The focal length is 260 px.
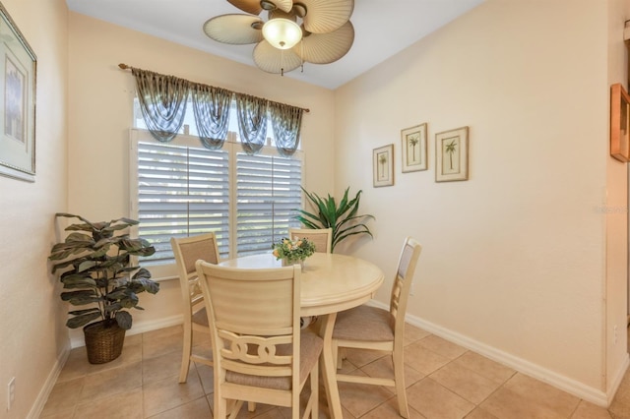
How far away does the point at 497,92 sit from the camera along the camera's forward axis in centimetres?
203

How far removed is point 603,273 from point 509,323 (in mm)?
675

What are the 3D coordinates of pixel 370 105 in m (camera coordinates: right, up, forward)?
(0.67, 1.25, 3.14)

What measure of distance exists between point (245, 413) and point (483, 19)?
3.29 metres

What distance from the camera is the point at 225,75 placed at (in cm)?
288

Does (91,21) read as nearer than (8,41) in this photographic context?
No

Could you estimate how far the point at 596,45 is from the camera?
5.19ft

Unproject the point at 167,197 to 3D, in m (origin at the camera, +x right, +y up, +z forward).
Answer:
(-1.41, 0.12, 2.51)

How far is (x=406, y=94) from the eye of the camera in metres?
2.72

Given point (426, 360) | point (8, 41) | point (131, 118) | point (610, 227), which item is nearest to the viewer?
point (8, 41)

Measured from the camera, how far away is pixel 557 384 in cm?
172

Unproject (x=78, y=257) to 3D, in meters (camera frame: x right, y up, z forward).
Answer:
(-1.86, -0.37, 2.05)

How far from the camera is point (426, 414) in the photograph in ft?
4.92

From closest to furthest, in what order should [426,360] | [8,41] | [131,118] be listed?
[8,41]
[426,360]
[131,118]

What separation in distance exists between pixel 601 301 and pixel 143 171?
3544mm

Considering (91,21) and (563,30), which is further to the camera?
(91,21)

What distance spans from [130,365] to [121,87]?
2.35 m

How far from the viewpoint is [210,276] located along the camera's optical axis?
105 centimetres

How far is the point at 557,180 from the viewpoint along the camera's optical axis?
68.4 inches

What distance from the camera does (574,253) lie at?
1676mm

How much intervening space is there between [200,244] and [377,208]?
1947 millimetres

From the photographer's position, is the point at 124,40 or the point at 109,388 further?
the point at 124,40

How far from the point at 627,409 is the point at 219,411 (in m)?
2.28
